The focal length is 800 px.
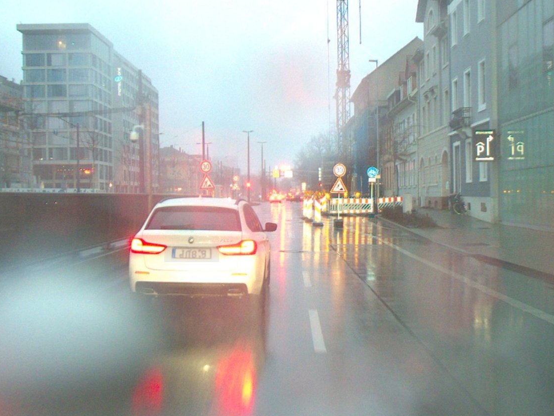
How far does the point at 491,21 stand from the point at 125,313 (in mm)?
33288

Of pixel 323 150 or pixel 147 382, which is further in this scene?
pixel 323 150

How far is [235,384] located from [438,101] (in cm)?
4664

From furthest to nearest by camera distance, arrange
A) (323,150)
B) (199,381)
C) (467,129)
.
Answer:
(467,129)
(323,150)
(199,381)

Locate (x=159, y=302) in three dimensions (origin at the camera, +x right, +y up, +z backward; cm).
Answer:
(-139, -106, -954)

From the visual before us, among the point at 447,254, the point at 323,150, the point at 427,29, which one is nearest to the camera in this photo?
the point at 323,150

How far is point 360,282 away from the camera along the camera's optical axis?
48.9m

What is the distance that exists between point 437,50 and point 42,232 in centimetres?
4598

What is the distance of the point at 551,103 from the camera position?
31284 millimetres

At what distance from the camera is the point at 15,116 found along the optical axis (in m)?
32.5

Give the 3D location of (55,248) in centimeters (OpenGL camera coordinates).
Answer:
(-314, -54, -1143)

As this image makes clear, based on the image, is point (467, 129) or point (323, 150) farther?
point (467, 129)

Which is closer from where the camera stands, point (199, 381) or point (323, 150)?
point (199, 381)

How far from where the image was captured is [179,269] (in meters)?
9.60

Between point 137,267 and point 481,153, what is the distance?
3144cm

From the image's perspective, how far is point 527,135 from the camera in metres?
34.0

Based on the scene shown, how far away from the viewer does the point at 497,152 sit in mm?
38684

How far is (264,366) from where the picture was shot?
9.51 metres

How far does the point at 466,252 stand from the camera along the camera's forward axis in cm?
2348

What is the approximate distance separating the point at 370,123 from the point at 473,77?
784cm

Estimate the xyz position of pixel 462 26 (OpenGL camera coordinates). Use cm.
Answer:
(1065, 993, -4586)

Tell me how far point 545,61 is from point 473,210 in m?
13.4

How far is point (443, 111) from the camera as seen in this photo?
174 feet
